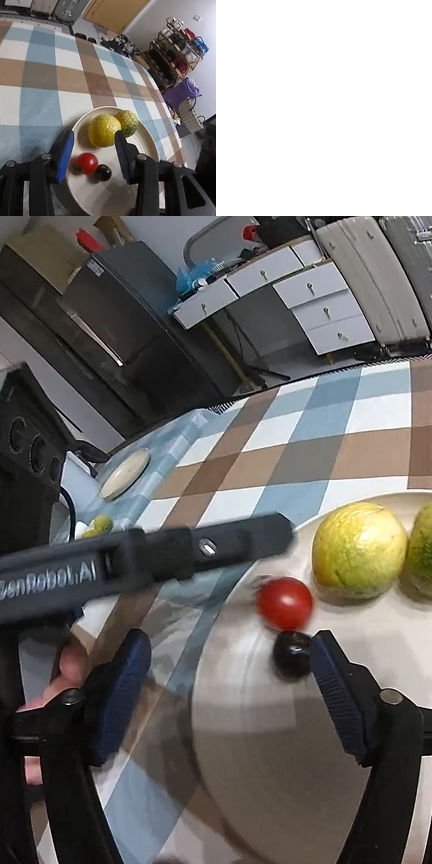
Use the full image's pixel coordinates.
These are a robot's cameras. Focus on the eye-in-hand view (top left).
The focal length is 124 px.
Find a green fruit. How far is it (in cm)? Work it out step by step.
Location: (128, 123)
Edge pixels: (122, 110), (134, 133)
Size in pixels = sqrt((134 - 122)^2 + (133 - 110)^2) = 26 px
True size: about 5.0 cm
Distance from the camera = focal length * true size / size in pixels = 124 * 5.0 / 26 = 23.8 cm
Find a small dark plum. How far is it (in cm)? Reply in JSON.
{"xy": [103, 172], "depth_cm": 16.4}
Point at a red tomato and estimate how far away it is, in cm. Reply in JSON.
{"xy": [87, 163], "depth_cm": 15.4}
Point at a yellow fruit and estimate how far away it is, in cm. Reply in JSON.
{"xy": [104, 134], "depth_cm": 18.0}
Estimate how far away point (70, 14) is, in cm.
145.7
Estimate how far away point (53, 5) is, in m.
1.26
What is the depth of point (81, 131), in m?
0.21
